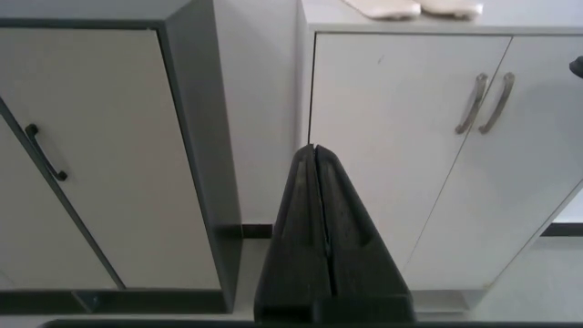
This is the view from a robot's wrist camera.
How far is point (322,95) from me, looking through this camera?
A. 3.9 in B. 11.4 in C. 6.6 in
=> B
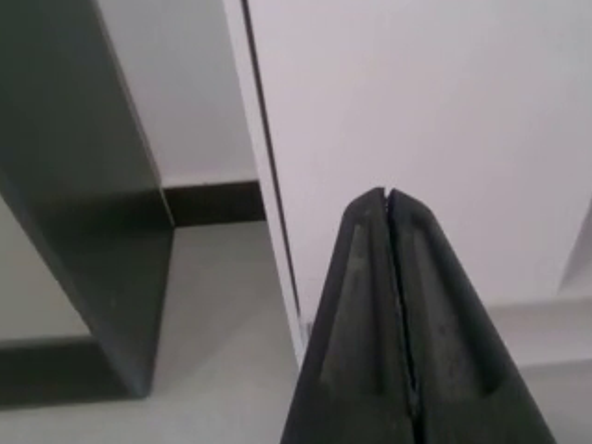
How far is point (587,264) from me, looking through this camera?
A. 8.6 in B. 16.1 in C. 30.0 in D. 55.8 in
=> B
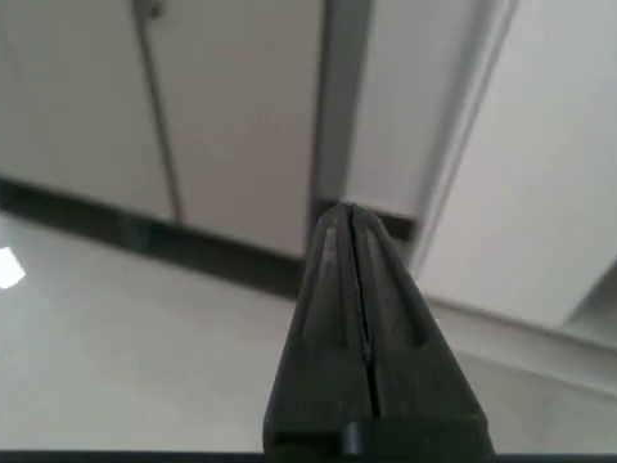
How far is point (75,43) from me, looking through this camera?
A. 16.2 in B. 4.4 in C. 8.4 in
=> A
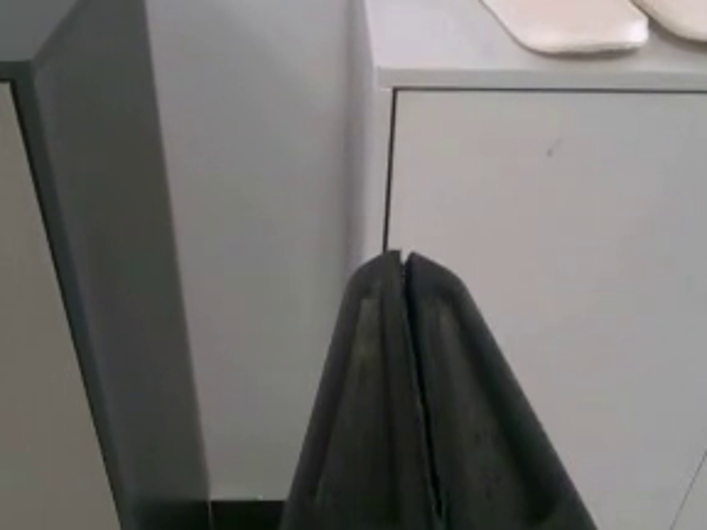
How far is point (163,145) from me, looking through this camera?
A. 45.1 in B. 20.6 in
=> B
